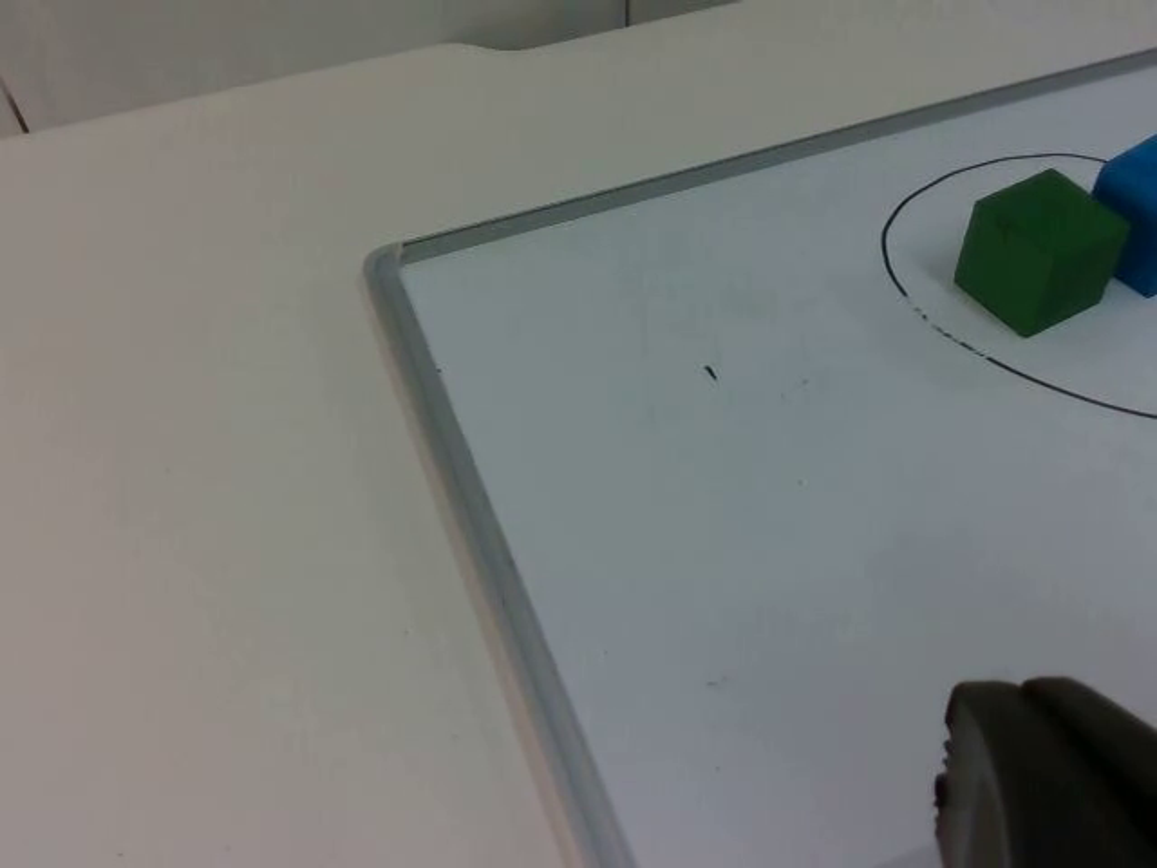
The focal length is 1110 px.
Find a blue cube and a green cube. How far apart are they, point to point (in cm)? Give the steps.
Blue cube: at (1127, 185), depth: about 52.5 cm
Green cube: at (1042, 243), depth: about 50.0 cm
Gap across the image: about 5.9 cm
Depth gap = 52.5 - 50.0 = 2.5 cm
Total distance = sqrt(gap across the image^2 + depth gap^2) = sqrt(5.9^2 + 2.5^2) = 6.4 cm
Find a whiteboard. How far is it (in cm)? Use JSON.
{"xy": [781, 496], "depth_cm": 47.6}
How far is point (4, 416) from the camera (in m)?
0.523
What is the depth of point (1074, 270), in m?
0.508
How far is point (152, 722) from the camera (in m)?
0.418
